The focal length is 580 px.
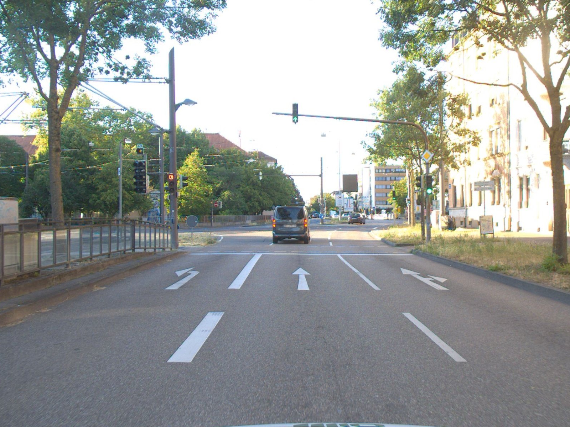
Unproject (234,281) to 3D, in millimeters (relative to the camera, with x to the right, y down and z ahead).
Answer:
(-1147, 1492, 13276)

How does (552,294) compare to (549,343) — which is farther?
(552,294)

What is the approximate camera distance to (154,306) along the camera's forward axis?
9.86 m

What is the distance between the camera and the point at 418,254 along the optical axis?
22.4 metres

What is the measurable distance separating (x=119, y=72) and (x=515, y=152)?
2921 centimetres

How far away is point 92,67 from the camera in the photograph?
1766 cm

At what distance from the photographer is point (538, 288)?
1158 cm

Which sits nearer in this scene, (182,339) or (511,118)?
(182,339)

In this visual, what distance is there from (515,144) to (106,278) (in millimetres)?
32321

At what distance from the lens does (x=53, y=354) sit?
6488 millimetres

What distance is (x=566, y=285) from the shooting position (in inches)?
439

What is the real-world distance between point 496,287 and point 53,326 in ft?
28.8

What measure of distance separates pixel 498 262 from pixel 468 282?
284cm

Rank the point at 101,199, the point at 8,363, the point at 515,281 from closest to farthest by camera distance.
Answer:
1. the point at 8,363
2. the point at 515,281
3. the point at 101,199

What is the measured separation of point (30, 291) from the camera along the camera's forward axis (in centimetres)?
1006

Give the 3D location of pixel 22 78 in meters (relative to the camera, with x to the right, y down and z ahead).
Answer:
(-6.01, -2.96, 13.44)

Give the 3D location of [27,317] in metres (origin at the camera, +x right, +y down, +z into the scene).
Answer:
(-3.85, 1.49, 8.79)

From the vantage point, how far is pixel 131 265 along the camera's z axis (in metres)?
15.8

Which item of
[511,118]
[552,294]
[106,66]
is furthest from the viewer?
[511,118]

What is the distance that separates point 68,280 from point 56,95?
452cm

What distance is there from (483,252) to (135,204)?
56.7 metres

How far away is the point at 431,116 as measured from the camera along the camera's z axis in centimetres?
2675

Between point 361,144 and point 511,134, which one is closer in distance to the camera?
point 361,144
